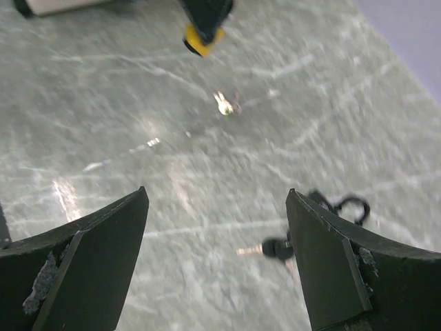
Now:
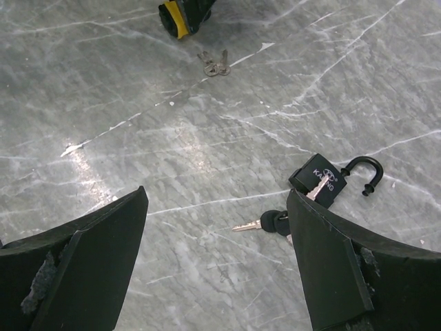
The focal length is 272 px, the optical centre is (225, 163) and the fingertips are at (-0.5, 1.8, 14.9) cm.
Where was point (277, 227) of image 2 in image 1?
[277, 252]
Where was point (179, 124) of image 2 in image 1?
[193, 153]
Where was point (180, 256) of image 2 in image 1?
[186, 274]
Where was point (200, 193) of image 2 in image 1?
[208, 217]
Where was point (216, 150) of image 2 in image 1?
[225, 179]
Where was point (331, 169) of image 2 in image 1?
[326, 203]
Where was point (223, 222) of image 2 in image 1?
[228, 245]
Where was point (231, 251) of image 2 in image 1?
[234, 273]
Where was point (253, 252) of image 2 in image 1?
[254, 275]
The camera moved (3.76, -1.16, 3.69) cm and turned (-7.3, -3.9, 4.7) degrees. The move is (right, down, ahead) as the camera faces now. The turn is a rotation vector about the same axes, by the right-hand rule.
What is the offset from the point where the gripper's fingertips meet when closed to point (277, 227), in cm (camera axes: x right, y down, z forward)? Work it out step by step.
In image 1: (277, 252)
Lens distortion: small
Without the rotation = (277, 252) rotated by (7.3, 3.9, -4.7) degrees = (300, 211)
Parallax in x = 300 − 277 = 23 px
Pixels from centre = 300 − 225 = 75 px
Depth = (focal length × move right − pixels from centre × move ahead) / parallax = (272 × 3.76 − 75 × 3.69) / 23 = (1022.72 − 276.75) / 23 = 745.97 / 23 = 32.4 cm
Right of the camera = (x − centre x) × depth / focal length = (277 − 225) × 32.4 / 272 = 6.2 cm
Down from the camera = (y − centre y) × depth / focal length = (227 − 163) × 32.4 / 272 = 7.6 cm
Offset = (right, down, depth) − fingertips = (6.2, 7.6, 32.4) − (-0.5, 1.8, 14.9) = (6.7, 5.8, 17.5) cm
Would the fingertips close on that exact spot? no
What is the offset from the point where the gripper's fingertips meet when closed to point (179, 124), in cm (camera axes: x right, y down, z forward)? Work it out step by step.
In image 1: (193, 153)
Lens distortion: small
Without the rotation = (193, 153) rotated by (7.3, 3.9, -4.7) degrees = (209, 120)
Parallax in x = 209 − 179 = 30 px
Pixels from centre = 209 − 225 = -16 px
Depth = (focal length × move right − pixels from centre × move ahead) / parallax = (272 × 3.76 − (-16) × 3.69) / 30 = (1022.72 − (-59.04)) / 30 = 1081.76 / 30 = 36.1 cm
Right of the camera = (x − centre x) × depth / focal length = (179 − 225) × 36.1 / 272 = -6.1 cm
Down from the camera = (y − centre y) × depth / focal length = (124 − 163) × 36.1 / 272 = -5.2 cm
Offset = (right, down, depth) − fingertips = (-6.1, -5.2, 36.1) − (-0.5, 1.8, 14.9) = (-5.6, -7.0, 21.2) cm
Would the fingertips close on that exact spot? no
